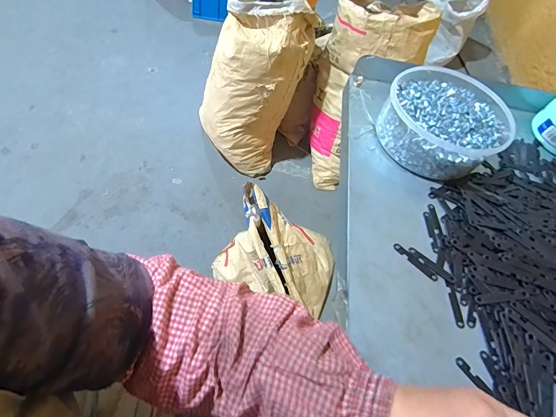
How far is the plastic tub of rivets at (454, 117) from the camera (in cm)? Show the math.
Edge pixels: (375, 125), (516, 126)
Physical size ≈ 19.0 cm
Size in pixels = √((516 - 375)² + (126 - 125)²) = 141 px
Focal length ≈ 350 px
Distance = focal length · physical size / size in pixels = 350 · 19.0 / 141 = 47.2 cm
